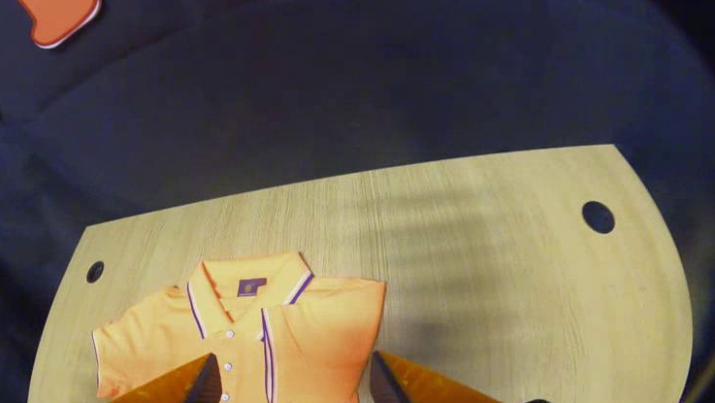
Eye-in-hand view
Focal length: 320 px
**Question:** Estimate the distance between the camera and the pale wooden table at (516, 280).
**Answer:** 310 mm

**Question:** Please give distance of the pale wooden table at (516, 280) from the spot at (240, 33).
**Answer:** 405 mm

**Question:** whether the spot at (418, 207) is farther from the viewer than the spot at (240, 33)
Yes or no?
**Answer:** yes

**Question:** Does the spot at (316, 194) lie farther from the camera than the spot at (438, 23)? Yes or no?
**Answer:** yes

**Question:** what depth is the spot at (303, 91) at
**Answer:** 323 mm

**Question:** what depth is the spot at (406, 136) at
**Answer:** 404 mm

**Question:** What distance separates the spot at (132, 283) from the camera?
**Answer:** 393 mm

